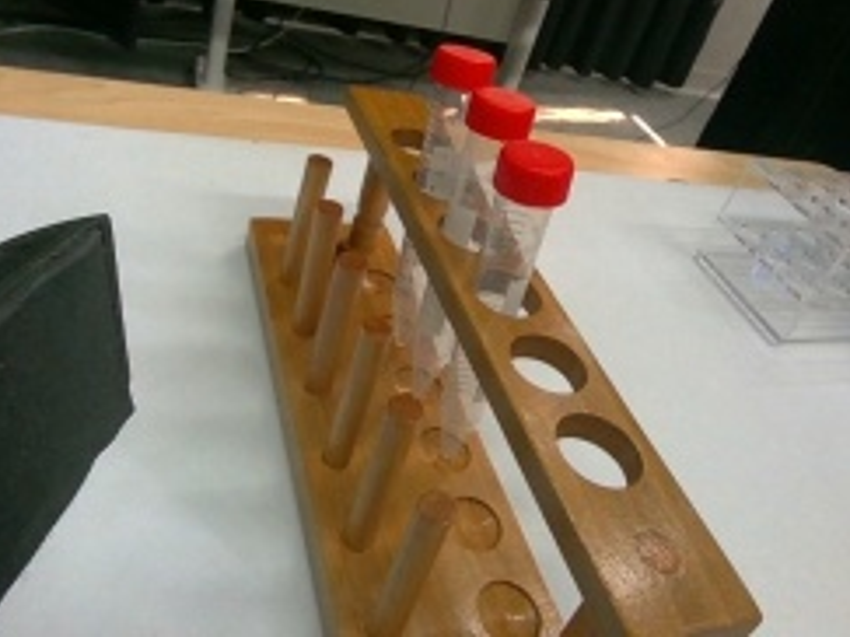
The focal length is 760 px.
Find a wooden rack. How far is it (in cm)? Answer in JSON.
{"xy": [421, 554], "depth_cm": 18.0}
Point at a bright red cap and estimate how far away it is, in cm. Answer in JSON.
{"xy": [501, 110], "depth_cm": 23.1}
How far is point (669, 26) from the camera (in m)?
2.627
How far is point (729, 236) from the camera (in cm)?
51.3
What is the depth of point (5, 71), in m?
0.461
